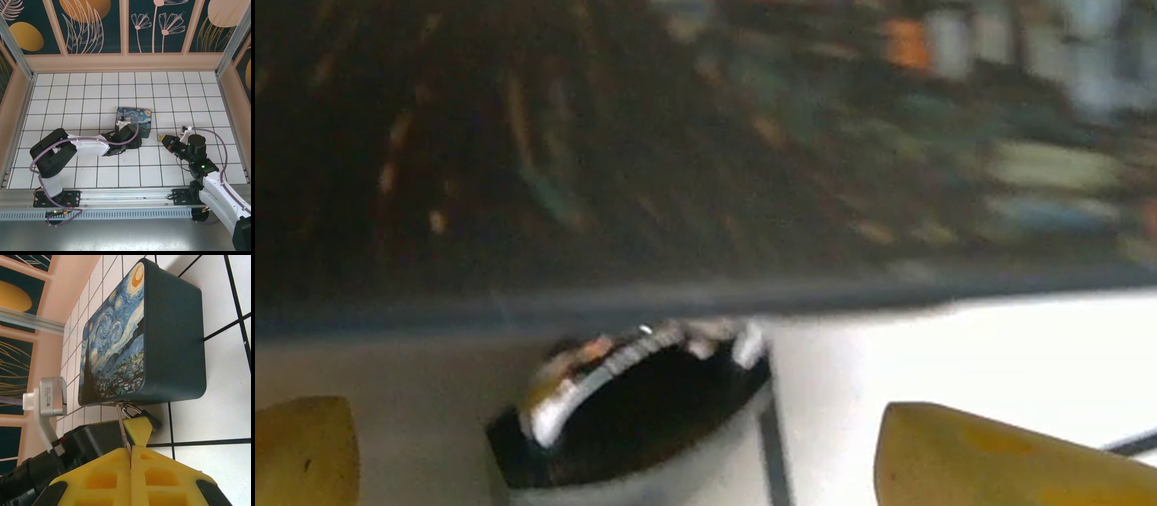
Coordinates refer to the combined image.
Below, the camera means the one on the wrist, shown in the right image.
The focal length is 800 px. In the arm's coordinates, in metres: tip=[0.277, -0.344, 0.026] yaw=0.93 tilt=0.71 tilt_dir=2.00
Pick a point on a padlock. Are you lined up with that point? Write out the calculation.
Padlock: at (627, 436)
Going straight down, the gripper lands at: (616, 440)
Offset right in the image ≈ -0.004 m
Offset up in the image ≈ 0.003 m
Image right, in the arm's axes = (cos(yaw), sin(yaw)) = (cos(0.93), sin(0.93)) = (0.598, 0.802)
Image up, in the arm's axes = (-sin(yaw), cos(yaw)) = (-0.802, 0.598)
Move = offset right · image right + offset up · image up = -0.004 · (0.598, 0.802) + 0.003 · (-0.802, 0.598) = (-0.005, -0.001) m
Target = tip + move = (0.277, -0.344) + (-0.005, -0.001) = (0.272, -0.345) m
Distance to move = √((-0.005)² + (-0.001)²) = 0.005 m
Lined up (within 0.02 m)? 0.005 < 0.02, so yes
